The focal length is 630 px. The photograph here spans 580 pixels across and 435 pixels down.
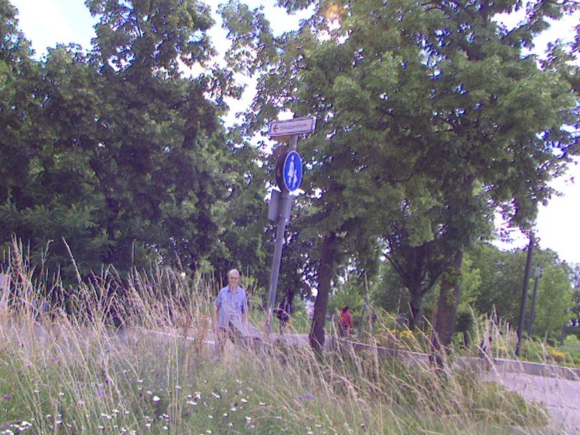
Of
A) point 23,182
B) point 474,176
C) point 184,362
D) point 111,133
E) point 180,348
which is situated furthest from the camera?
point 111,133

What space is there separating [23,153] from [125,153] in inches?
114

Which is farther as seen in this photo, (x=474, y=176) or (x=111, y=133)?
(x=111, y=133)

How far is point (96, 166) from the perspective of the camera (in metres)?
18.4

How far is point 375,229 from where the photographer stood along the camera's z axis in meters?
14.2

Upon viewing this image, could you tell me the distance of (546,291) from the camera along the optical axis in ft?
149

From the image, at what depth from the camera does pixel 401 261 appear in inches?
1186

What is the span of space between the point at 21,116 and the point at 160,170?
4.91 metres

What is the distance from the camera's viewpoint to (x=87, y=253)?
16.2 metres

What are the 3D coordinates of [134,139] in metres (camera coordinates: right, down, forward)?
(-4.43, -2.16, 17.76)

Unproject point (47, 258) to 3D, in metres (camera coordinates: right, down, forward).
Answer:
(-6.27, 0.98, 15.54)

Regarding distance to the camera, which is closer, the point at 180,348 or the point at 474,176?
the point at 180,348

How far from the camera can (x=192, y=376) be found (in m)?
5.08

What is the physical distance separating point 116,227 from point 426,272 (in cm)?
1591

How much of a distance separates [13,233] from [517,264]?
6727 cm

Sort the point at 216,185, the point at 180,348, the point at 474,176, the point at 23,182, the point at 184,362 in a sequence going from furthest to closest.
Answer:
the point at 216,185, the point at 23,182, the point at 474,176, the point at 180,348, the point at 184,362

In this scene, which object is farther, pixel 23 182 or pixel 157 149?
pixel 157 149

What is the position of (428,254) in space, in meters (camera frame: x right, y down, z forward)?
(5.85, 1.58, 28.52)

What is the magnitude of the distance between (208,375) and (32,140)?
13061 mm

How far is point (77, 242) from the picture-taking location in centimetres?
1600

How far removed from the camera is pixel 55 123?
54.0 ft

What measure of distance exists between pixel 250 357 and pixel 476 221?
729 cm

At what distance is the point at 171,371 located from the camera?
16.0ft
